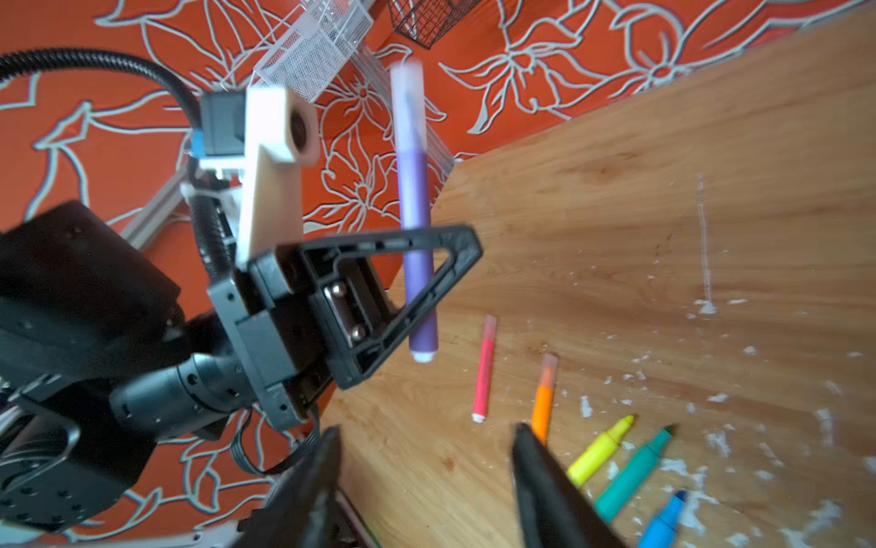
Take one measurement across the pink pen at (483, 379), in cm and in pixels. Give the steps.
True span ≈ 13.6 cm
Edge pixels: (478, 422), (493, 316)
Span in the image = sqrt((493 - 478)^2 + (422 - 316)^2) = 107 px
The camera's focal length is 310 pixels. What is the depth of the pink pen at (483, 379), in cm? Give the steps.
Depth = focal length * true span / span in the image = 310 * 13.6 / 107 = 39.4 cm
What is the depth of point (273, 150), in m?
0.15
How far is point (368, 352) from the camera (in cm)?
14.1
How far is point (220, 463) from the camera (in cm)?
53.9
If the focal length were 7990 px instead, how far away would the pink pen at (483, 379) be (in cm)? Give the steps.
Depth = focal length * true span / span in the image = 7990 * 13.6 / 107 = 1015.6 cm
